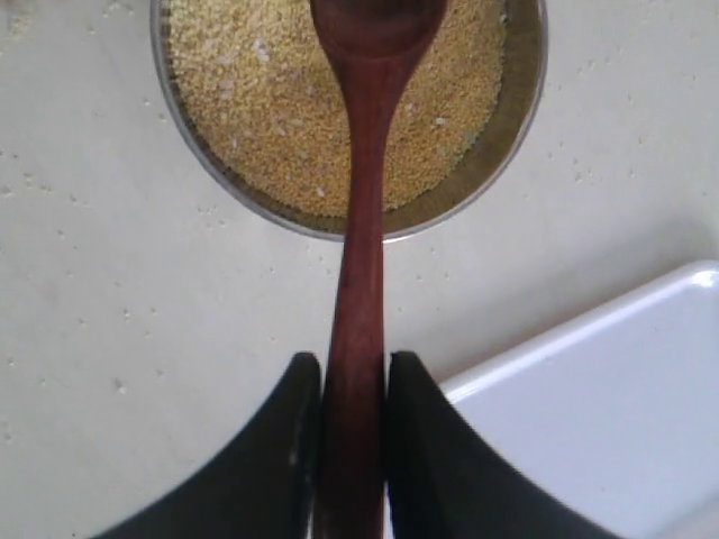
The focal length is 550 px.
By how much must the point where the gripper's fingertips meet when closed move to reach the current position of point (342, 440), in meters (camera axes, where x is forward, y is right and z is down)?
(-0.024, -0.002, 0.002)

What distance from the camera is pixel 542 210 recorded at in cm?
29.2

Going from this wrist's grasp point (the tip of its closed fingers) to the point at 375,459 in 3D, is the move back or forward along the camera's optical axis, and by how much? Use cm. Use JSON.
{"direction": "back", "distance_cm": 2.4}

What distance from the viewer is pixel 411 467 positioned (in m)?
0.080

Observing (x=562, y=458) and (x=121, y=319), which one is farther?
(x=562, y=458)

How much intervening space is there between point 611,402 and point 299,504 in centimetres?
30.2

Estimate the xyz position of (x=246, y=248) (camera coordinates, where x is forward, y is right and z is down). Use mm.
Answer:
(254, -51, 1)

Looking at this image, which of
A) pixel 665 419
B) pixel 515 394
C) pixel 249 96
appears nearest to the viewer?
pixel 249 96

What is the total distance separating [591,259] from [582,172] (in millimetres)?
49

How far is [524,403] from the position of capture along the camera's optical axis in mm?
310

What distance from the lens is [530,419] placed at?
1.028ft

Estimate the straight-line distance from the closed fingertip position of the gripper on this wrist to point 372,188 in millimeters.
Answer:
45

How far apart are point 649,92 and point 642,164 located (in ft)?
0.124

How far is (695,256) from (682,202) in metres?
0.034

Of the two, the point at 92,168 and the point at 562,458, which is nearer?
the point at 92,168

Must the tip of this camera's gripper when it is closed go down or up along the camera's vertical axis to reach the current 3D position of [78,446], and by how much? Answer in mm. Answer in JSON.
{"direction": "down", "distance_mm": 58}

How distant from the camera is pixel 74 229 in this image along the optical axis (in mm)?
234

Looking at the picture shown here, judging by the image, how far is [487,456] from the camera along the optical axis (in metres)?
0.078

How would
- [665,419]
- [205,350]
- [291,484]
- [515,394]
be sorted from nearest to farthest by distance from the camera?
[291,484] < [205,350] < [515,394] < [665,419]

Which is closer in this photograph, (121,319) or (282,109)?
(282,109)

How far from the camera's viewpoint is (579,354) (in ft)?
1.032

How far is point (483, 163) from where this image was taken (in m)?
0.215

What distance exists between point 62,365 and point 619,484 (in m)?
0.317

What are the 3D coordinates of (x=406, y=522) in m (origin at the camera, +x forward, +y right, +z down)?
(0.085, 0.007, 0.042)

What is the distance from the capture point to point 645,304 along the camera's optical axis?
1.046 ft

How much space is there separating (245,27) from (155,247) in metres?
0.104

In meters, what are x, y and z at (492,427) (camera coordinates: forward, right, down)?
(0.307, 0.075, 0.100)
